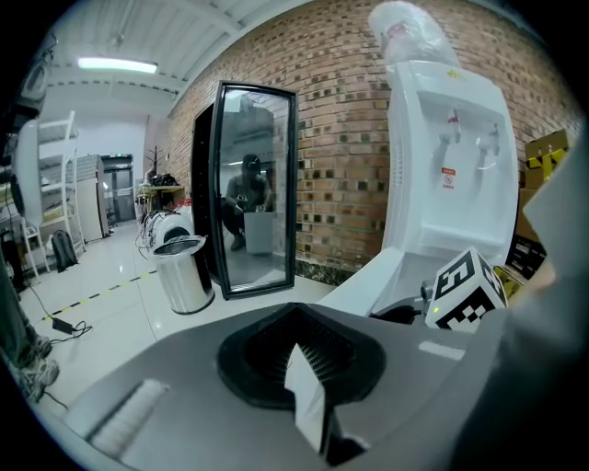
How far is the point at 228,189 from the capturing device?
0.528 m

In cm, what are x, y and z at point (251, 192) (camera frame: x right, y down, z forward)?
(-18.2, -18.3, 57.6)

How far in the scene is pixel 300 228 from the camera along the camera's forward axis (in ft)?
2.723

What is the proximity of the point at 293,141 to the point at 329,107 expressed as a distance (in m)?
0.318

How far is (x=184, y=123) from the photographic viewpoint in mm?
1354

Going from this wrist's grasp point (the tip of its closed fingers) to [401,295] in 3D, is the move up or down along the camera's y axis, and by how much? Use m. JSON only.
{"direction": "down", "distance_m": 0.086}

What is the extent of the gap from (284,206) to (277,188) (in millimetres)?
92

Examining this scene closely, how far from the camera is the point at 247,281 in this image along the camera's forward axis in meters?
0.663

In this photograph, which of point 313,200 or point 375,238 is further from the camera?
point 313,200

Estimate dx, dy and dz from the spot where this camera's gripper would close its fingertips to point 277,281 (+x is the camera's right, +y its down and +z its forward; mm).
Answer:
(-94, 201, 613)

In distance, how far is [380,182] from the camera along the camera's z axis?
21.93 inches

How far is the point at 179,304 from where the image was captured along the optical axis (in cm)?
49.3

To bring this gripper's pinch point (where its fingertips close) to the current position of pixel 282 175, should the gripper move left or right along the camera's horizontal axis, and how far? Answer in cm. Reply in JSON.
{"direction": "left", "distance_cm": 5.7}

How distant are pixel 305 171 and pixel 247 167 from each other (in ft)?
1.084

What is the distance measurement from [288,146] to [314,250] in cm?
57.3

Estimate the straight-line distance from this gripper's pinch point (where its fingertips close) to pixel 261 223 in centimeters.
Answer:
55.1

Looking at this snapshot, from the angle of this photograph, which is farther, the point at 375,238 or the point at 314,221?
the point at 314,221

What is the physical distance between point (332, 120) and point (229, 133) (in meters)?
0.509

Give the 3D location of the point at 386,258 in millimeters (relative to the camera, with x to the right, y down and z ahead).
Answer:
(174, 44, 231)

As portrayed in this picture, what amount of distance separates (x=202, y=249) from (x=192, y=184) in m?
0.412

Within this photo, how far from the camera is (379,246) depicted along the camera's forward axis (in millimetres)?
622

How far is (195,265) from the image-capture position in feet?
1.766

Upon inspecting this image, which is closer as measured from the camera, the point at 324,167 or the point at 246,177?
the point at 246,177

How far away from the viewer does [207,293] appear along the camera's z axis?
59.7 centimetres

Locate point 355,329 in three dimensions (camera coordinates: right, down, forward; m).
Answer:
(0.032, 0.049, 0.060)
